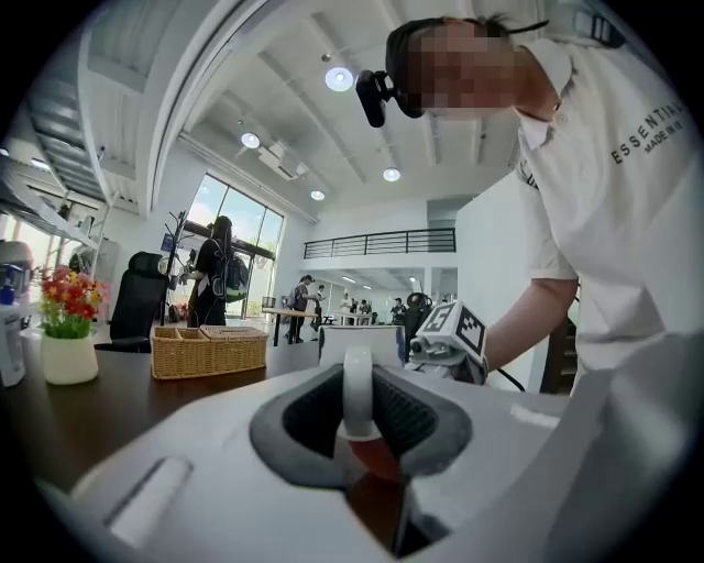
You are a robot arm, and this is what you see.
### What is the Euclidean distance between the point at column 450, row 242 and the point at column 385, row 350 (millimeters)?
5691 mm

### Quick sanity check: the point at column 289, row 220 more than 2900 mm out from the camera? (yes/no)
Yes

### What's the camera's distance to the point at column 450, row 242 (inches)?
186.4 in

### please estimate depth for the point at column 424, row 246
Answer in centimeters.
510.2 cm

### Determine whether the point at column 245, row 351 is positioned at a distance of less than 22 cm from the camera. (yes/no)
No

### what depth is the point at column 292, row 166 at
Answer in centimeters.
507.4 cm

